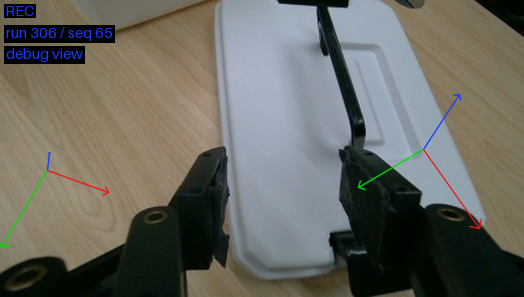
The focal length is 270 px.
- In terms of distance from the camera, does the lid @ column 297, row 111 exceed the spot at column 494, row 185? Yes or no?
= No.
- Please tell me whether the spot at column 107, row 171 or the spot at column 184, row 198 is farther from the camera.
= spot at column 107, row 171
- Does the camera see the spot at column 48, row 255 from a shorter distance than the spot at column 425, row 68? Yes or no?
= Yes.
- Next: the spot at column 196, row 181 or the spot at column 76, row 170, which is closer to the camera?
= spot at column 196, row 181
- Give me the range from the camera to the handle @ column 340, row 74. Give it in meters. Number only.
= 0.169
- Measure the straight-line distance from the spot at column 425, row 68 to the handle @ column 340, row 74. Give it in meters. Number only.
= 0.166
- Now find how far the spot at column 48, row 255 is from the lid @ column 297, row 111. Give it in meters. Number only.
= 0.179
